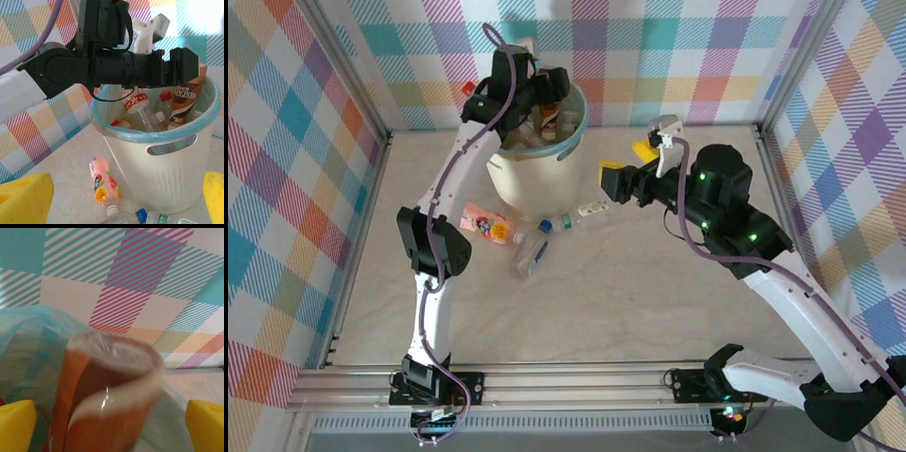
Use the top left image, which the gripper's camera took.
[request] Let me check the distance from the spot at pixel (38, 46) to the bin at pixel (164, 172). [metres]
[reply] Around 0.301 m.
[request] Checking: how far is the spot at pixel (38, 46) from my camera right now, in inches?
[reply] Around 11.0 in.
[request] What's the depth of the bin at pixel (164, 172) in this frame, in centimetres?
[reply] Around 33.7 cm.
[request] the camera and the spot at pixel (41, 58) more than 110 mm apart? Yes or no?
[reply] Yes.
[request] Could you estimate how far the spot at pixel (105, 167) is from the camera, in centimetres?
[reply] Around 57.7 cm.
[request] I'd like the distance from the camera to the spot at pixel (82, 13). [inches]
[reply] Around 9.8 in.
